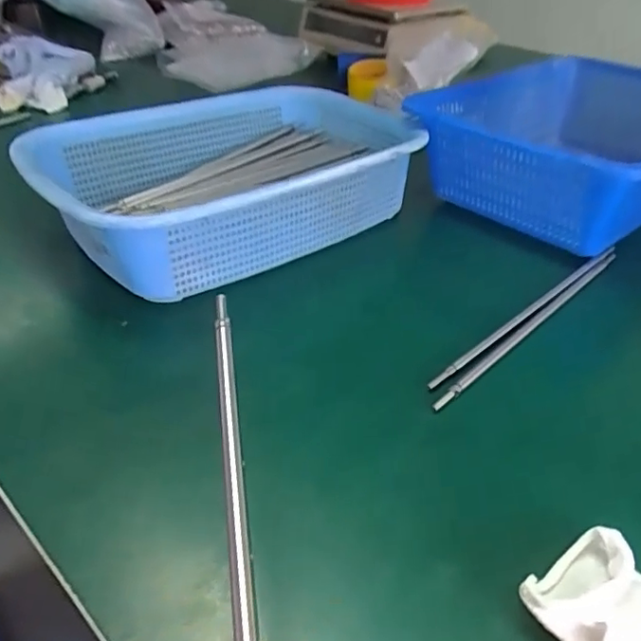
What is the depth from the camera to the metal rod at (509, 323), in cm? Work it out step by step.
Edge pixels: (428, 387), (612, 248)
Actual size across the line of sight ≈ 19.4 cm
Size in the image = √((612 - 428)² + (387 - 248)²) = 231 px
Focal length ≈ 570 px
Depth = focal length × actual size / size in the image = 570 × 19.4 / 231 = 47.9 cm
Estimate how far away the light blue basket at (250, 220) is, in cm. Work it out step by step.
Edge pixels: (48, 202), (428, 137)
Actual size across the line of sight ≈ 37.9 cm
Size in the image = √((428 - 48)² + (202 - 137)²) = 386 px
Depth = focal length × actual size / size in the image = 570 × 37.9 / 386 = 56.0 cm
